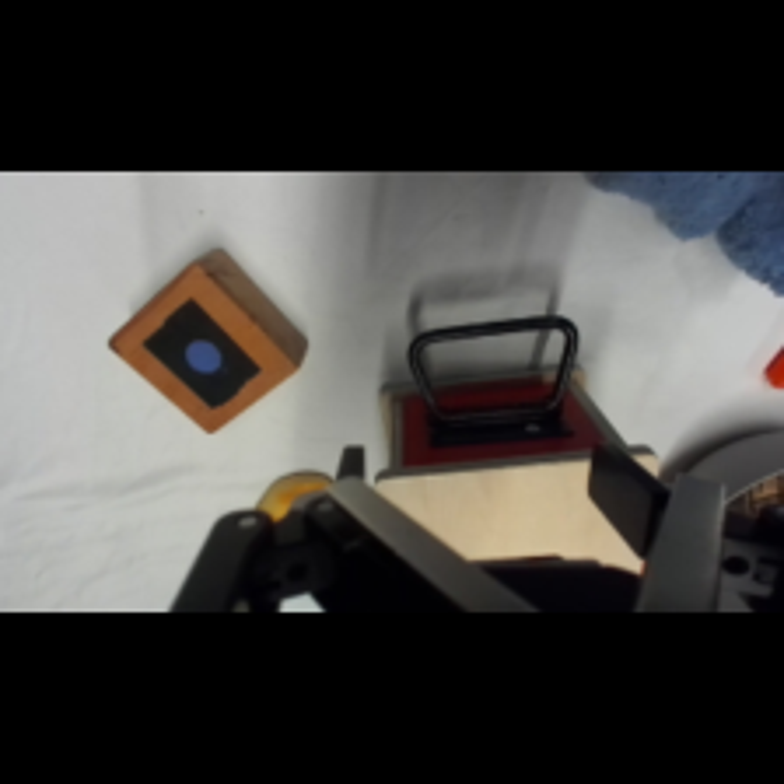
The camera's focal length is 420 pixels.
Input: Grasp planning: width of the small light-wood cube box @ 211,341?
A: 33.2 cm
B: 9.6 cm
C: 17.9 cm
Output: B
